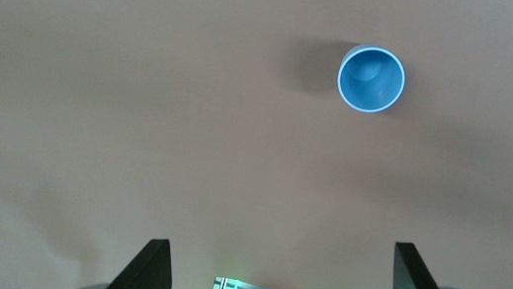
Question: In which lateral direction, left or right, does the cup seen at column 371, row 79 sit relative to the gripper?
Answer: Right

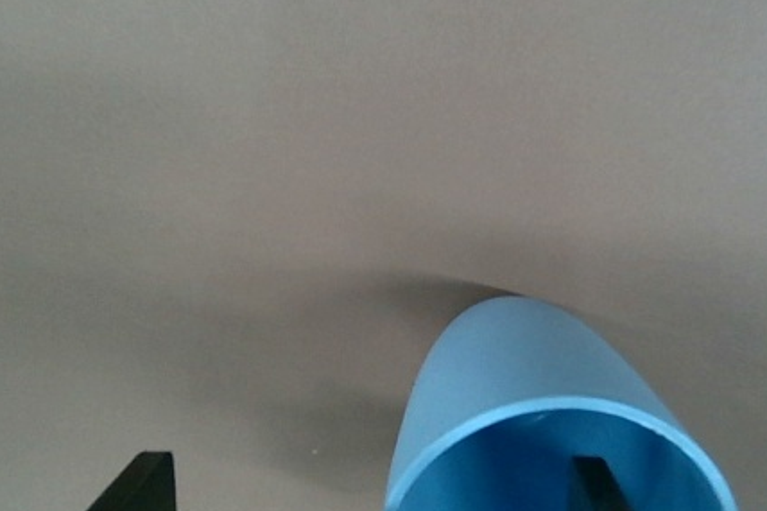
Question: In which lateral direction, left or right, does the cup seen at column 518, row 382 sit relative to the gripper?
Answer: Right

